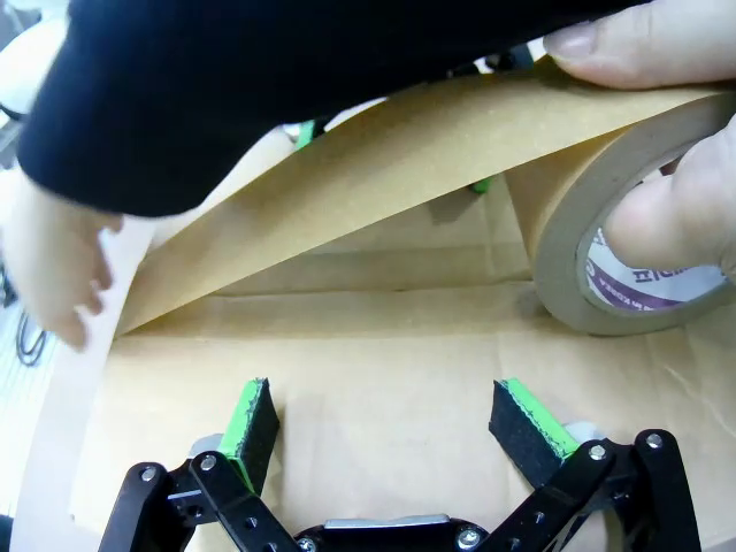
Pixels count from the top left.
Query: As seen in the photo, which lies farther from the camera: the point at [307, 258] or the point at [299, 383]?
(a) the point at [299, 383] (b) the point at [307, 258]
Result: b
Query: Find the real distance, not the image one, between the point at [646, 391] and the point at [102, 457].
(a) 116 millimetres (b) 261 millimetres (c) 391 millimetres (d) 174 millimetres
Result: c
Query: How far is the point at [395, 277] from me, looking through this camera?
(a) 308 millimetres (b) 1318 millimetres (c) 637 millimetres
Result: a
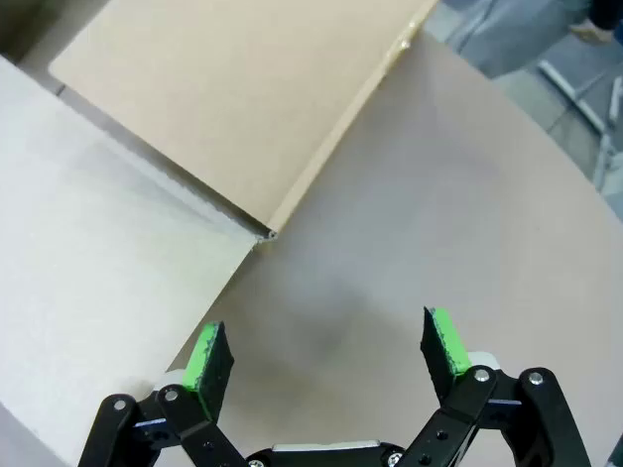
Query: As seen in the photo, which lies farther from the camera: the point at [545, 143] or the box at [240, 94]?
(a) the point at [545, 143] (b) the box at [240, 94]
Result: a
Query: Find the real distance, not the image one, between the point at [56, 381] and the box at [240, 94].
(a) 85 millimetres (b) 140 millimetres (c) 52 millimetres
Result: b
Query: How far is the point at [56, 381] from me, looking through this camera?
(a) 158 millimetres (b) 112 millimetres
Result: b
